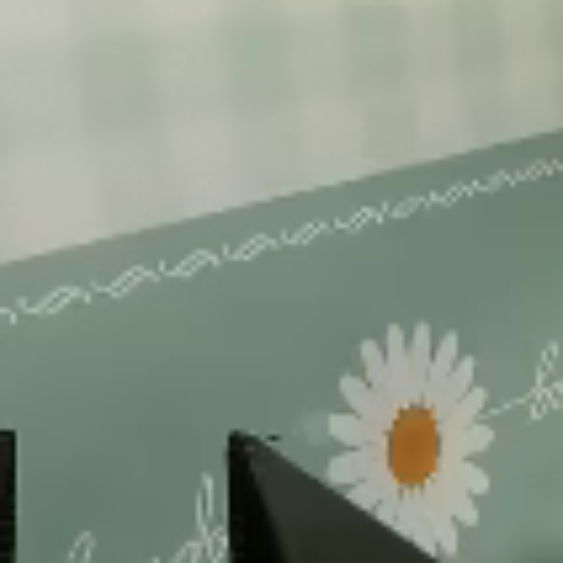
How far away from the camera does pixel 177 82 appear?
1.722ft

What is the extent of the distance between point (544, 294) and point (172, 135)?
26.3 centimetres

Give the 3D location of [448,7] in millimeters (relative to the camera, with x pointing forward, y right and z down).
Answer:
(646, 82, -136)

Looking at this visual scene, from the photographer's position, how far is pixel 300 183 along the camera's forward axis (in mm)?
574

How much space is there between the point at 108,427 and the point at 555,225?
0.310 metres

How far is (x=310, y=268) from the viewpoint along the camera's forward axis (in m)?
0.578

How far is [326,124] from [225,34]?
6.9 centimetres

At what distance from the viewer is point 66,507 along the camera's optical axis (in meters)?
0.485

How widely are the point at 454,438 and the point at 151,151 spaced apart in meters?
0.229

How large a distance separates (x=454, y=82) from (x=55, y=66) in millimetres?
239

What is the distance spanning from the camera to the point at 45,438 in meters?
0.479

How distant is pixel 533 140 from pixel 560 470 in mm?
177

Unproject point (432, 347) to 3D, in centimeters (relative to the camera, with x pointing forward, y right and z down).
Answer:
(63.5, 7.3, 3.2)

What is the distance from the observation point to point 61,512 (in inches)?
19.02

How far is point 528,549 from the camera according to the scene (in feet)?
2.243

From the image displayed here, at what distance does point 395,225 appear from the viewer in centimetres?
61.9

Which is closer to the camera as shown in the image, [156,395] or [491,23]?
[156,395]

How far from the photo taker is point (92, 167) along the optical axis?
49.5 centimetres

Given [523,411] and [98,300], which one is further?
[523,411]

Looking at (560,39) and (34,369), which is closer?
(34,369)

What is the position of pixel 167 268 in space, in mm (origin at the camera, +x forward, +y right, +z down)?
(521, -47, -5)
